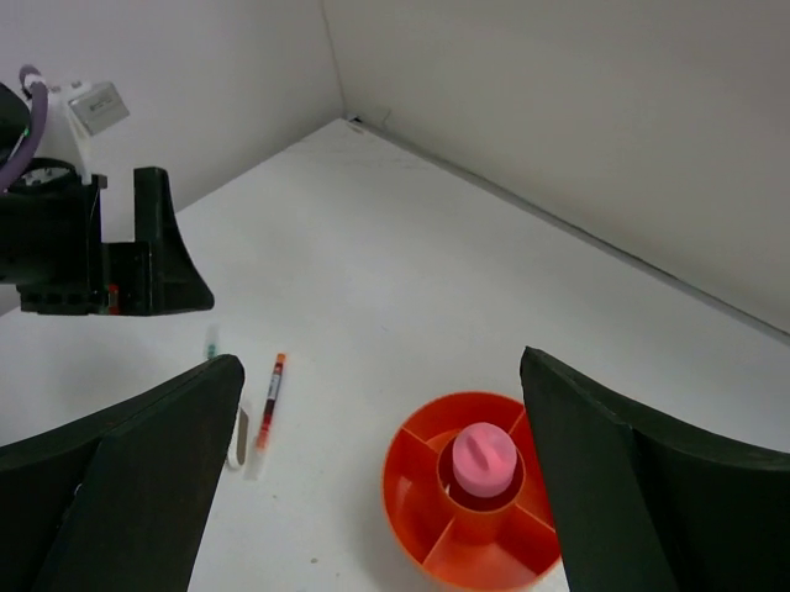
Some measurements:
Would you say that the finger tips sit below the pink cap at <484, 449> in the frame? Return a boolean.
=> False.
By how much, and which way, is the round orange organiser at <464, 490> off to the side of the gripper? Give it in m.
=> 0.051 m to the right to line up with the round orange organiser at <464, 490>.
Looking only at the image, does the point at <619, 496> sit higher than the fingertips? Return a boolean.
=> False.
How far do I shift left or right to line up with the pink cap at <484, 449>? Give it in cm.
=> Around 6.1 cm to the right.
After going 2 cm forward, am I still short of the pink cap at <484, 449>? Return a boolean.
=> True
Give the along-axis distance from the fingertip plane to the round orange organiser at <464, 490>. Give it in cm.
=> It's 3.0 cm.
